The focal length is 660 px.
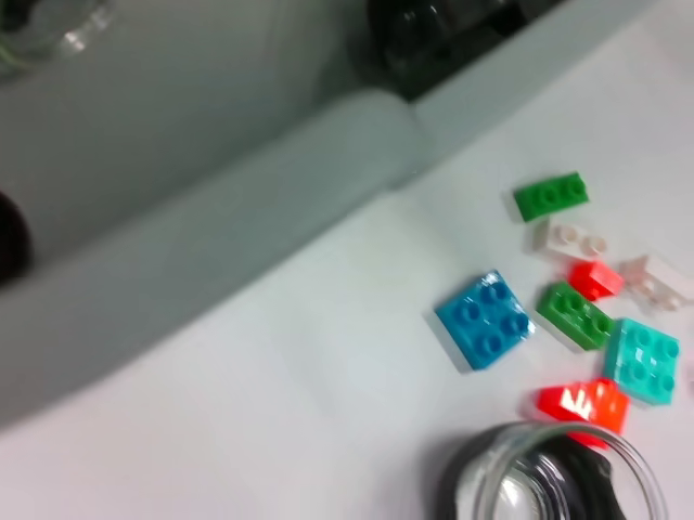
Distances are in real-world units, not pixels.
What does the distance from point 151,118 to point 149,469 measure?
128 mm

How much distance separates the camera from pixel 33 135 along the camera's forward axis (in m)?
0.237

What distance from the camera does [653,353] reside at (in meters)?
0.294

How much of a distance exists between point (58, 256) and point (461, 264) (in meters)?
0.159

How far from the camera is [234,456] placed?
23.5cm

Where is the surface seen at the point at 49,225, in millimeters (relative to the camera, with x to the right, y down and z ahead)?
(-101, -13, 231)

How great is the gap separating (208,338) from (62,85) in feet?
0.352

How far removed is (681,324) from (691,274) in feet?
0.087

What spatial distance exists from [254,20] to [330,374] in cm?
14.9

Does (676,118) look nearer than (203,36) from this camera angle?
No

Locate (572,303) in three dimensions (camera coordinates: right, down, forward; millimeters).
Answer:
(100, 17, 287)

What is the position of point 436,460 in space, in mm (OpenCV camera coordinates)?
(38, 77, 259)

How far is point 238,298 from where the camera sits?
24.7 cm

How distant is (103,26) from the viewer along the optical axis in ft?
0.833

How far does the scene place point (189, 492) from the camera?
0.745 ft

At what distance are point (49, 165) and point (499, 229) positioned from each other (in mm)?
184

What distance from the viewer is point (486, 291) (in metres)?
0.272

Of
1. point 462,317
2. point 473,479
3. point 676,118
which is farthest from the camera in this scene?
point 676,118

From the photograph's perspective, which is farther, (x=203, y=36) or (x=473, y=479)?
(x=203, y=36)

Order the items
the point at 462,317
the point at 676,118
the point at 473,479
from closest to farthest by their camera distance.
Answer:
the point at 473,479 < the point at 462,317 < the point at 676,118

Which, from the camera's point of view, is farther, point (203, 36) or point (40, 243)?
point (203, 36)

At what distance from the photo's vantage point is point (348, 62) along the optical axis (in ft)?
0.937

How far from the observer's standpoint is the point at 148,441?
0.743 feet
